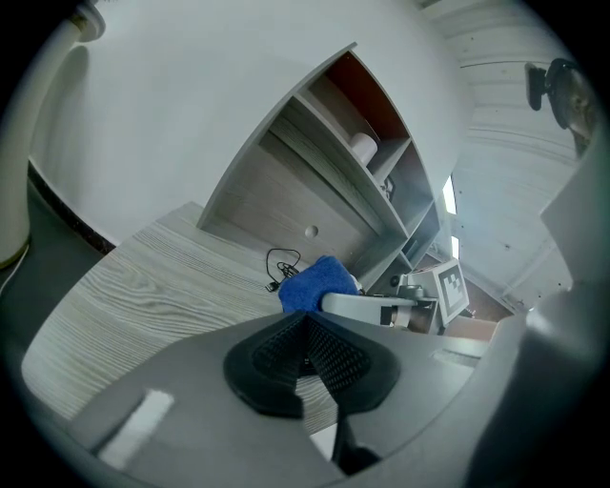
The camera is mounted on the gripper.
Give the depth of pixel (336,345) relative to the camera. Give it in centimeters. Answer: ~6.7 cm
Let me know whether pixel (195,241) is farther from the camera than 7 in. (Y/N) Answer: Y
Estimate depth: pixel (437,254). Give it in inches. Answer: ~153.7 in
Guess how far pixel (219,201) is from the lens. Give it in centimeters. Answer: ~36.4 cm
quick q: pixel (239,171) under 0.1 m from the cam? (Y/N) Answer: N
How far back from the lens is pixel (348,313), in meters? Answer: ~0.134 m
